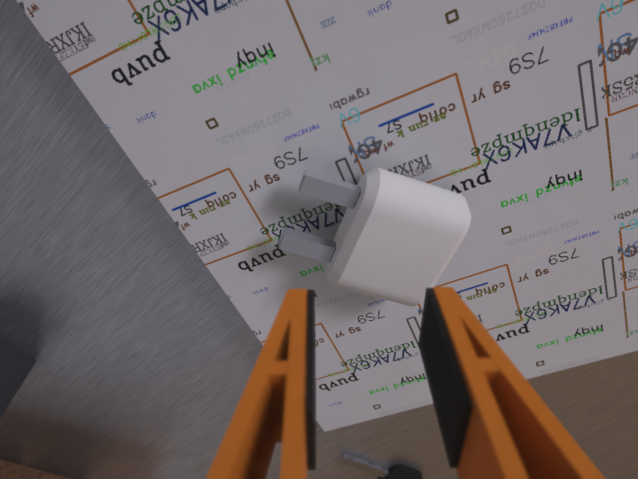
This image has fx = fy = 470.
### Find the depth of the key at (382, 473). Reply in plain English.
The z-distance from the camera to the key at (382, 473) is 26.5 centimeters.

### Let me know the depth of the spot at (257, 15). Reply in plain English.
The range from the camera to the spot at (257, 15) is 12.6 centimeters.

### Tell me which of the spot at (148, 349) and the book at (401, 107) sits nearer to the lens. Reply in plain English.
Of the two, the spot at (148, 349) and the book at (401, 107), the one nearest the camera is the book at (401, 107).

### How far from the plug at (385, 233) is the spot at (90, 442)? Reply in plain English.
Taking depth into account, the spot at (90, 442) and the plug at (385, 233) are 21.3 centimeters apart.

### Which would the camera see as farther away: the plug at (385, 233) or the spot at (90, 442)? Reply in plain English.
Out of the plug at (385, 233) and the spot at (90, 442), the one further from the camera is the spot at (90, 442).

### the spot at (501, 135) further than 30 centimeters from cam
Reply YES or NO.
NO

